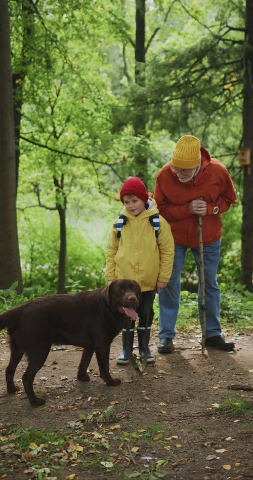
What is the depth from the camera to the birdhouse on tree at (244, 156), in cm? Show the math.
Edge pixels: (243, 147), (243, 166)
Real span across the view ≈ 37.9 cm
Span in the image = 166 - 147 = 19 px
Focal length ≈ 490 px
Distance from the camera = focal length * real span / span in the image = 490 * 37.9 / 19 = 977.4 cm
